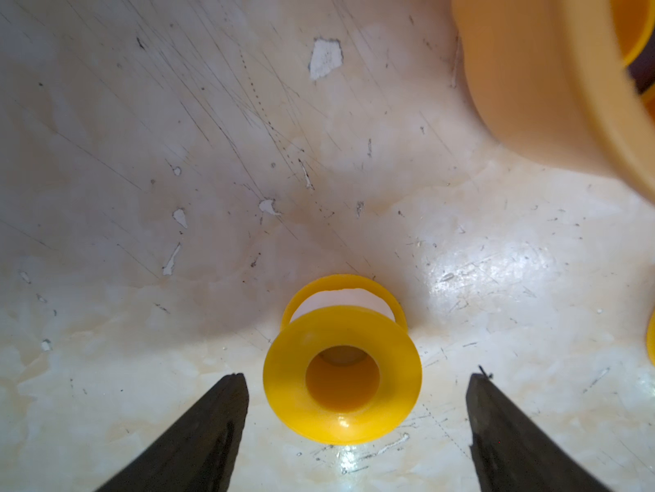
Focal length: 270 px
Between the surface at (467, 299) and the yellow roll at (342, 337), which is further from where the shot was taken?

the surface at (467, 299)

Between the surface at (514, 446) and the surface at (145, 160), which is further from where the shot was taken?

the surface at (145, 160)

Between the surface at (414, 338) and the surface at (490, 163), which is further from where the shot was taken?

the surface at (414, 338)

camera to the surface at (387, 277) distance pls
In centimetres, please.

around 11.5 cm

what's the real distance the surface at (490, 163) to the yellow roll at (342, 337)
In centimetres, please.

around 8.2 cm

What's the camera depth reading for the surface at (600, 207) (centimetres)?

around 10.0 cm

